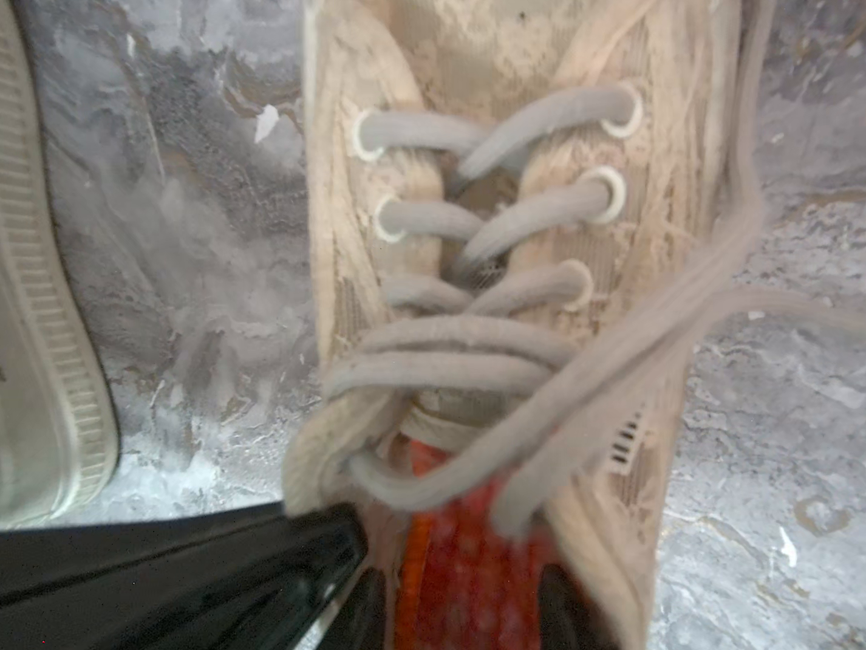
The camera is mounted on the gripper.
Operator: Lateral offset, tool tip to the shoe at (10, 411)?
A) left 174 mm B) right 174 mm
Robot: A)
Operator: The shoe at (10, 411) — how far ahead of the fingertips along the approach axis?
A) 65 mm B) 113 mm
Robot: A)
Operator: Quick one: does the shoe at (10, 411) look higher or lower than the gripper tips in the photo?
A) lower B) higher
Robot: B)
